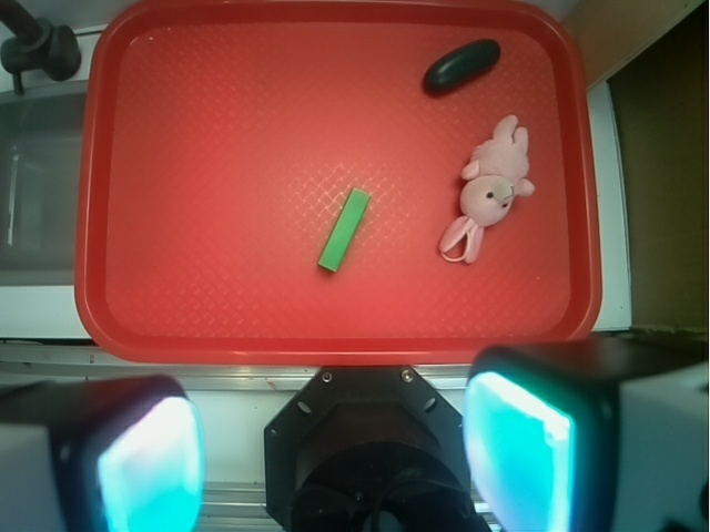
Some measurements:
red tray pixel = (222, 333)
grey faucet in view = Y.
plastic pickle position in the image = (460, 67)
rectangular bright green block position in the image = (345, 228)
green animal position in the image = Not in frame.
